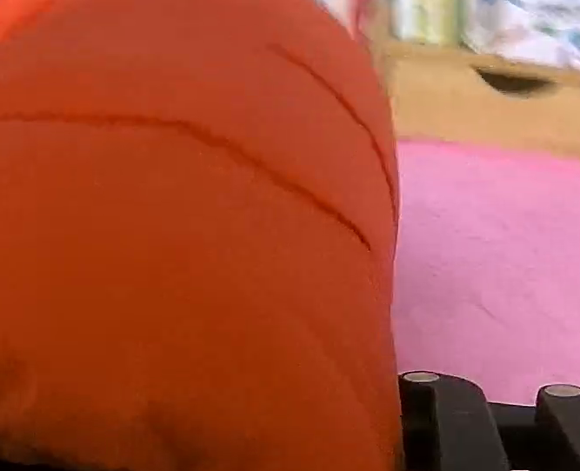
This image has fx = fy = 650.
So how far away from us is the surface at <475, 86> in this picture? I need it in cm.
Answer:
53.3 cm.
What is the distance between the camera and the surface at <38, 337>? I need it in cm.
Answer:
6.3 cm.
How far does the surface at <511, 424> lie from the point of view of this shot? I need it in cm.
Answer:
9.1 cm.
